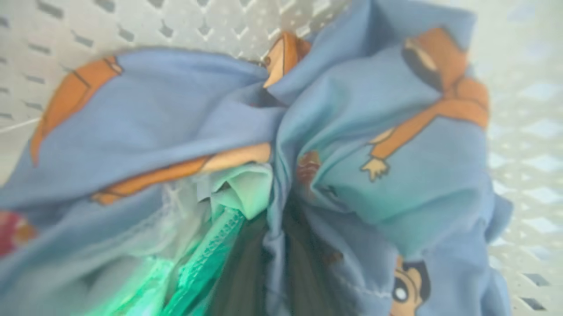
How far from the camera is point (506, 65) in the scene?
17.2 centimetres

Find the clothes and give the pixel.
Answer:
(395, 176)

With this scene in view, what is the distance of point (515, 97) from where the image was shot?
17.7cm
